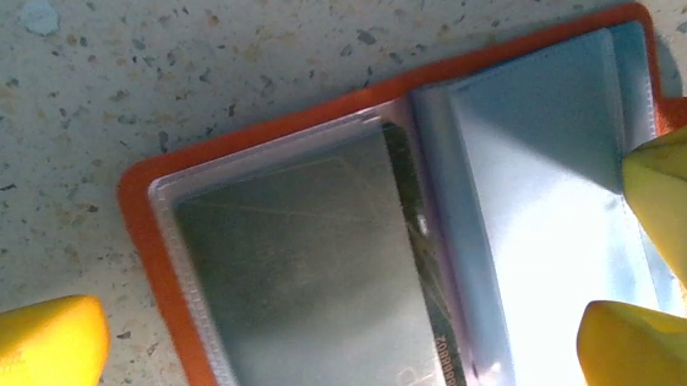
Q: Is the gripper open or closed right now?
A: The gripper is open.
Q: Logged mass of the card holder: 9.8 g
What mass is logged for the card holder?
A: The card holder's logged mass is 9.8 g.
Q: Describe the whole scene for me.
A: An orange-edged card holder lies open on a pale speckled surface, with clear plastic sleeves inside. The left sleeve holds a dark card with some digits printed near one edge, and the right side catches bright glare. Yellow gripper fingers show at the left and right edges of the view.
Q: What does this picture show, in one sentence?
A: A close-up of an open orange card holder with clear sleeves and a dark card on a speckled surface, with yellow gripper fingers at the edges.
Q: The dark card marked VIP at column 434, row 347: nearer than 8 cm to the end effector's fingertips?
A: yes
